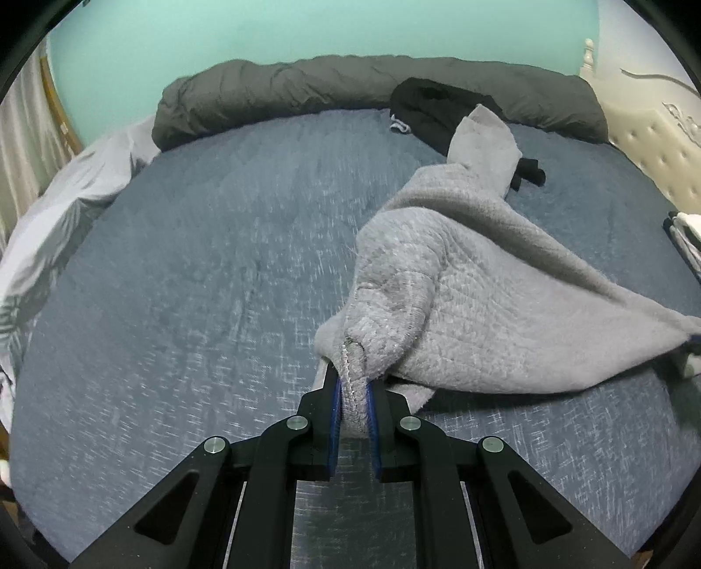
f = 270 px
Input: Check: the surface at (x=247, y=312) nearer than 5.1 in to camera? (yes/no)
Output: no
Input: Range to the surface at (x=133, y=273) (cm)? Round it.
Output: 32 cm
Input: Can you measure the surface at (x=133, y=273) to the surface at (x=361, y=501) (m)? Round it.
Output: 0.43 m
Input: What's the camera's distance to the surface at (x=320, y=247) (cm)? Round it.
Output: 33 cm
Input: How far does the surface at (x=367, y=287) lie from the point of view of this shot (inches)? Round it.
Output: 6 in
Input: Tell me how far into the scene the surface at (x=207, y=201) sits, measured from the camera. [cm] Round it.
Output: 43 cm
